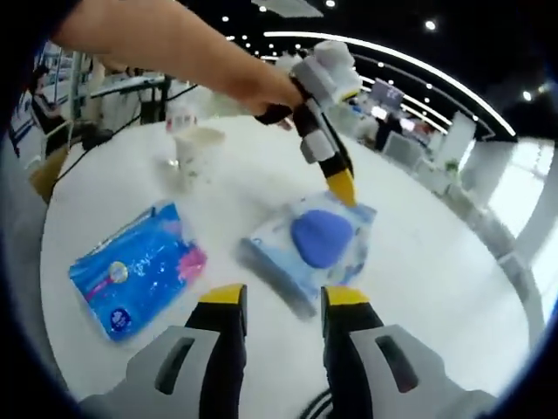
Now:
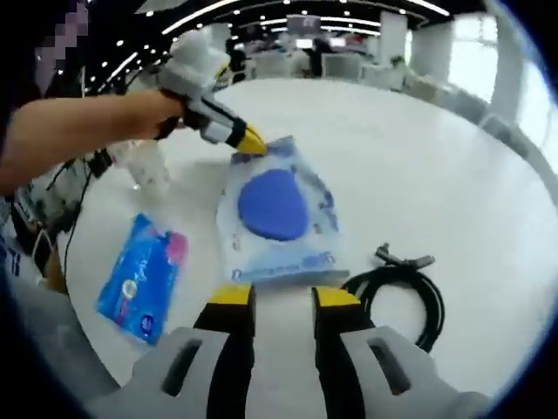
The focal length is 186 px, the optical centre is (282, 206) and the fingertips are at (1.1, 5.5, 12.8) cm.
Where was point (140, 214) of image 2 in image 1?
[172, 202]
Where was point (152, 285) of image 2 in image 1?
[146, 284]
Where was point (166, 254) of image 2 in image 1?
[178, 261]
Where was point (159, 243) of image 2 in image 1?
[176, 247]
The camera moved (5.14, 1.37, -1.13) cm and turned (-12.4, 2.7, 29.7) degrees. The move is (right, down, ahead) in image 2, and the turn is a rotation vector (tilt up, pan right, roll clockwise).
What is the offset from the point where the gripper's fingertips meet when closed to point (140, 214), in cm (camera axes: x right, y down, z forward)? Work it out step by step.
In image 1: (172, 202)
Lens distortion: too large to triangulate
Depth by eye ≈ 16.9 cm
Right of the camera ≈ -16.5 cm
Down from the camera ≈ 0.9 cm
From the fingertips = (right, down, depth) − fingertips = (-16.5, 0.9, 16.9) − (1.1, 5.5, 12.8) = (-17.6, -4.6, 4.1) cm
Between the fingers? no
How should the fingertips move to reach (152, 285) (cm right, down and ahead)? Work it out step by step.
In image 1: (146, 284)
Lens distortion: too large to triangulate
Depth by eye ≈ 14.1 cm
Right of the camera ≈ -13.3 cm
Down from the camera ≈ 8.0 cm
From the fingertips = (right, down, depth) − fingertips = (-13.3, 8.0, 14.1) − (1.1, 5.5, 12.8) = (-14.4, 2.5, 1.3) cm
Between the fingers? no
